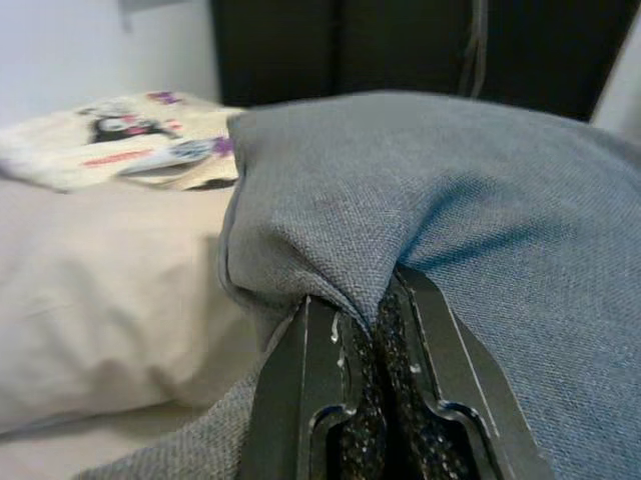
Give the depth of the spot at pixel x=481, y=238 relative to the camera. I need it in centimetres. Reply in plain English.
The distance from the camera to the spot at pixel x=481, y=238 is 11.0 centimetres.
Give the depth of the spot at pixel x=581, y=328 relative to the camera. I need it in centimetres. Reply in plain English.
The distance from the camera to the spot at pixel x=581, y=328 is 10.0 centimetres.
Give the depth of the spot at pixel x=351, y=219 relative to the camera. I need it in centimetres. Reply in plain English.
The distance from the camera to the spot at pixel x=351, y=219 is 9.5 centimetres.
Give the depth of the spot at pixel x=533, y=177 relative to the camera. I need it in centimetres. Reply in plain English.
The distance from the camera to the spot at pixel x=533, y=177 is 13.7 centimetres.
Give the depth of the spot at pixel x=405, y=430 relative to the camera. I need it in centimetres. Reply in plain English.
The distance from the camera to the spot at pixel x=405, y=430 is 6.3 centimetres.
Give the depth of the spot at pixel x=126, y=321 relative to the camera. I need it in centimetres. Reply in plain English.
The distance from the camera to the spot at pixel x=126, y=321 is 38.7 centimetres.
